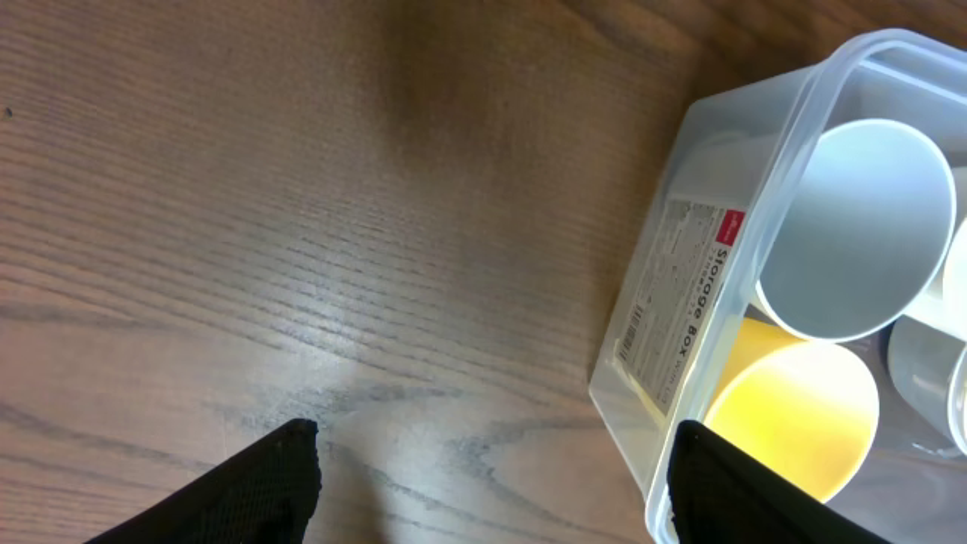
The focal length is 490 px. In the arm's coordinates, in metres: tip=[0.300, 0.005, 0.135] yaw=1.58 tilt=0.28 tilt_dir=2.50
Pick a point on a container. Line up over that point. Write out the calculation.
Container: at (892, 76)
Going straight down, the gripper lands at: (433, 272)
Gap right in the picture ≈ 0.144 m
Gap up in the picture ≈ 0.081 m
Picture right, in the arm's axes = (cos(yaw), sin(yaw)) = (cos(1.58), sin(1.58)) = (-0.009, 1.000)
Picture up, in the arm's axes = (-sin(yaw), cos(yaw)) = (-1.000, -0.009)
Move = gap right × picture right + gap up × picture up = 0.144 × (-0.009, 1.000) + 0.081 × (-1.000, -0.009) = (-0.082, 0.143) m
New position = tip + move = (0.300, 0.005) + (-0.082, 0.143) = (0.218, 0.148) m
Distance to move = √((-0.082)² + 0.143²) = 0.165 m
Lined up before the move (within 0.02 m)? 0.165 ≥ 0.02, so no
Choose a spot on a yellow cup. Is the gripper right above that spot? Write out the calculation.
Yellow cup: at (793, 410)
Going straight down, the gripper lands at: (433, 272)
Gap right in the picture ≈ 0.145 m
Gap up in the picture ≈ -0.047 m
Picture right, in the arm's axes = (cos(yaw), sin(yaw)) = (cos(1.58), sin(1.58)) = (-0.009, 1.000)
Picture up, in the arm's axes = (-sin(yaw), cos(yaw)) = (-1.000, -0.009)
Move = gap right × picture right + gap up × picture up = 0.145 × (-0.009, 1.000) + (-0.047) × (-1.000, -0.009) = (0.046, 0.145) m
New position = tip + move = (0.300, 0.005) + (0.046, 0.145) = (0.346, 0.150) m
Distance to move = √(0.046² + 0.145²) = 0.152 m
Lined up (within 0.02 m)? 0.152 ≥ 0.02, so no
